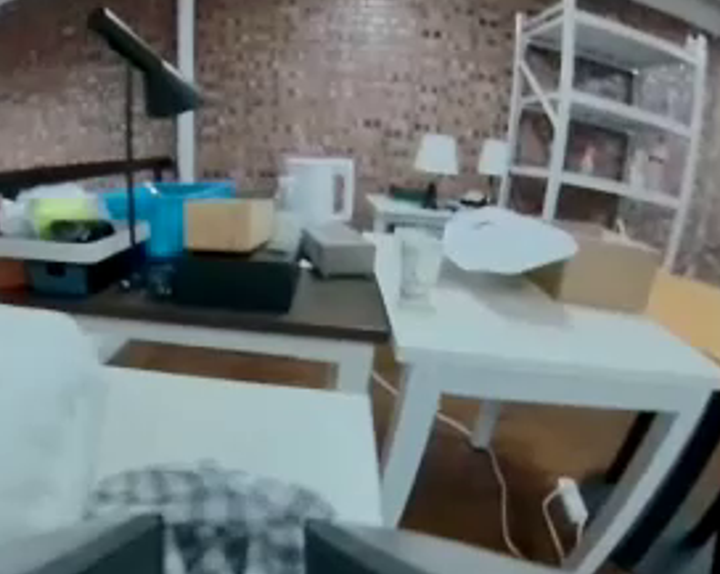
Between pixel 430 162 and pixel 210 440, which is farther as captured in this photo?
pixel 430 162

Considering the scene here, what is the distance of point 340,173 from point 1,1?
137.88 inches

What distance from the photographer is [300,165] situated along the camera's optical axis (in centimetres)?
112.0

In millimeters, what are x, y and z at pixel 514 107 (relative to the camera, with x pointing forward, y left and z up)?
(2553, -1023, 1133)

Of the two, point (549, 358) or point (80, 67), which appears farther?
point (80, 67)

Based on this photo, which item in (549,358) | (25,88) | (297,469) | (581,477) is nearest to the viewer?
(297,469)

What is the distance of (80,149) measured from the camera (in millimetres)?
2520

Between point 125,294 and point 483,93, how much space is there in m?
2.66

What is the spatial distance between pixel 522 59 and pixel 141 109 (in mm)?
2564

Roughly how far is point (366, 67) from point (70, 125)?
7.334 ft

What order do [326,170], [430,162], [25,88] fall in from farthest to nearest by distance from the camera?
[25,88]
[430,162]
[326,170]

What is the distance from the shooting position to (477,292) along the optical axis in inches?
32.68

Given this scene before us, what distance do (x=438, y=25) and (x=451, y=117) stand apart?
60.3cm

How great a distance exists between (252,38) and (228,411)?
2.78m

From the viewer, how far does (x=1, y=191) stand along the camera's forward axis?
1.03 metres

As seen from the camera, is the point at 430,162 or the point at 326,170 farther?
the point at 430,162

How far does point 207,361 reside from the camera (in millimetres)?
1909

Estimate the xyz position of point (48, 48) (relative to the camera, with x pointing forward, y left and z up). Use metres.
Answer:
(2.260, 2.232, 1.975)

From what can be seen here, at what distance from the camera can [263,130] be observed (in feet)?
8.53

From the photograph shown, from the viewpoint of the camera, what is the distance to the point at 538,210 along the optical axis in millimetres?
2789

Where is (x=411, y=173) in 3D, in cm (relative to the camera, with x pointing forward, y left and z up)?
(273.7, -35.7, 75.3)

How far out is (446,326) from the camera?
64.2 cm

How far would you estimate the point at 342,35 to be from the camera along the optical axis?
8.064 ft
